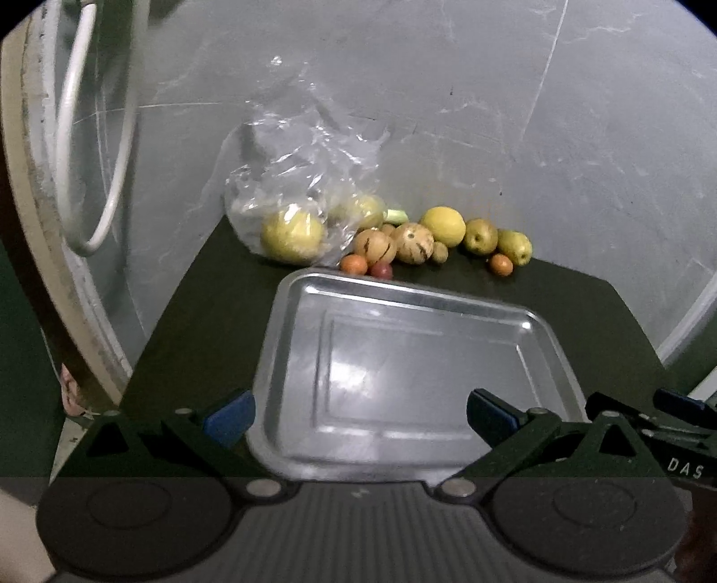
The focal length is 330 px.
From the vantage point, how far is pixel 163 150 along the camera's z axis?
381 mm

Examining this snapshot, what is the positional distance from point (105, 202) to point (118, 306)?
21.6 cm

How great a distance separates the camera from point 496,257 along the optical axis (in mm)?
428

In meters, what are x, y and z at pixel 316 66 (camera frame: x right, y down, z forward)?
(-0.054, -0.284, 0.326)

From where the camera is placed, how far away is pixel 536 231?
0.49 metres

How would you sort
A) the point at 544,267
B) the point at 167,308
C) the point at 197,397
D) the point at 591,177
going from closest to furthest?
the point at 197,397
the point at 167,308
the point at 591,177
the point at 544,267

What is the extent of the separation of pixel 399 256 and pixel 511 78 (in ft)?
0.93

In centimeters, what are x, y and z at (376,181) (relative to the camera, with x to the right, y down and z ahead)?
(2.1, -16.6, 44.0)

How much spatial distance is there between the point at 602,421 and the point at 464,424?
0.19 meters

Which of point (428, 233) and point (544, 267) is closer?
point (428, 233)

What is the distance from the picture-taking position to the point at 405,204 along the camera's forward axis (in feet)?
1.53

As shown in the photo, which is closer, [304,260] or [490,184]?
[304,260]

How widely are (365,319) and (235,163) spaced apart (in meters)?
0.29

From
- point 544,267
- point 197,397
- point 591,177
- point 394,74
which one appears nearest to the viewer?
point 197,397

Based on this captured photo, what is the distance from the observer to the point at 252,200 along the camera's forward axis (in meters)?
0.34

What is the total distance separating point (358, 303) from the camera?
1.106ft

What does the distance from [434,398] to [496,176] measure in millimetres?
336

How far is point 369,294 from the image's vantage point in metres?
0.34

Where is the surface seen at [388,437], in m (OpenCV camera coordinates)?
(0.020, 0.101, 0.238)

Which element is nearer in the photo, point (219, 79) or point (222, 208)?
point (219, 79)

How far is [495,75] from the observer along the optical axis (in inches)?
12.78

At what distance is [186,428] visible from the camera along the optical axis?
8.1cm

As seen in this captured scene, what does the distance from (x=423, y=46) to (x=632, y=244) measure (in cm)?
53.0
